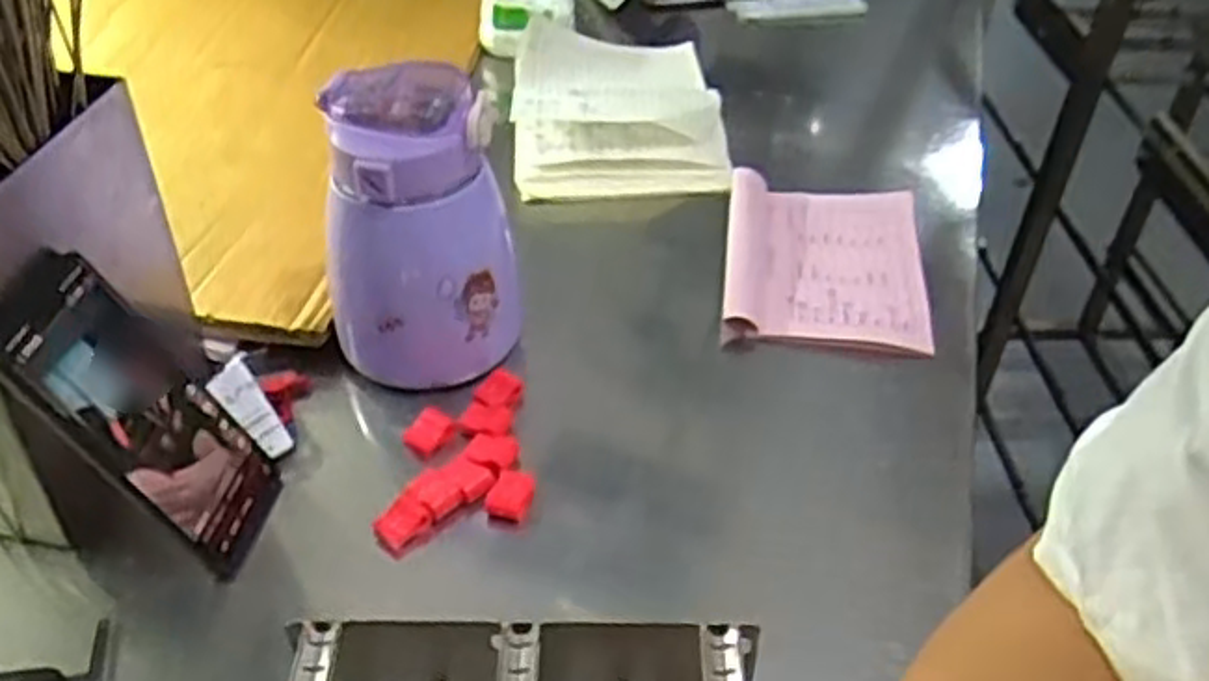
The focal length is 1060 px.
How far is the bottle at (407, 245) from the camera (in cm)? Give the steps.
Endpoints: (393, 63), (440, 388)
Real span ≈ 19.6 cm
Span in pixels = sqrt((440 - 393)^2 + (388 - 63)^2) = 328 px
Depth = focal length * real span / span in pixels = 1060 * 19.6 / 328 = 63.3 cm
